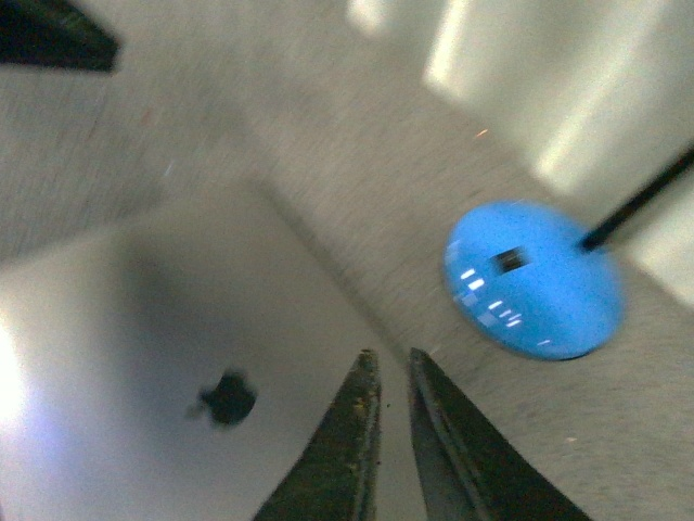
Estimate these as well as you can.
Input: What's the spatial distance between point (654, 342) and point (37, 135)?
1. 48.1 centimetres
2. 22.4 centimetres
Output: 1
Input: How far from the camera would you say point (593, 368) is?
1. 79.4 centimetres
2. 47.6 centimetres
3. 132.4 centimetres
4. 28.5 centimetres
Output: 4
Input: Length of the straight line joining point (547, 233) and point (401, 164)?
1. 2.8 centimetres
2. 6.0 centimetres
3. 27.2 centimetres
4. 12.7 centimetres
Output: 4
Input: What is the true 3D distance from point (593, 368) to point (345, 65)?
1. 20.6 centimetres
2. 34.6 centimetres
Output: 2
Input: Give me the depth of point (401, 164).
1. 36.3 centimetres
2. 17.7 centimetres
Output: 1
